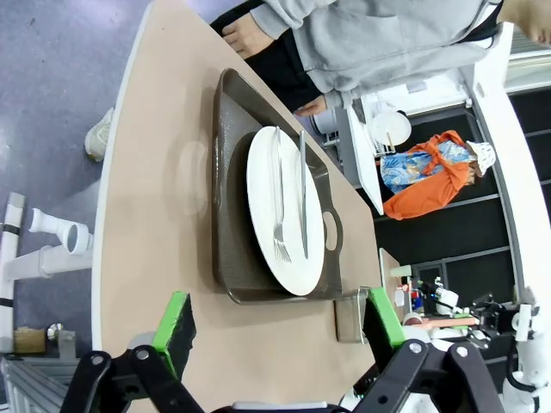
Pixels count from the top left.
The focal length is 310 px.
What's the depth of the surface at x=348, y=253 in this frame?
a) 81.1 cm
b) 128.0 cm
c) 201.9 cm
a) 81.1 cm
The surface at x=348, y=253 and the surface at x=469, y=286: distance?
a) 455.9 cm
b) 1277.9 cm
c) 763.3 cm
a) 455.9 cm
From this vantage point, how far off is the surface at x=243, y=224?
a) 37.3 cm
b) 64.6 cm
a) 37.3 cm
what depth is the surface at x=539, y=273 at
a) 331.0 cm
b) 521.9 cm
a) 331.0 cm
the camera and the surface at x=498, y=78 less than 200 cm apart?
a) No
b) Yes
a) No
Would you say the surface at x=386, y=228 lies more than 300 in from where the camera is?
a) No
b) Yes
a) No
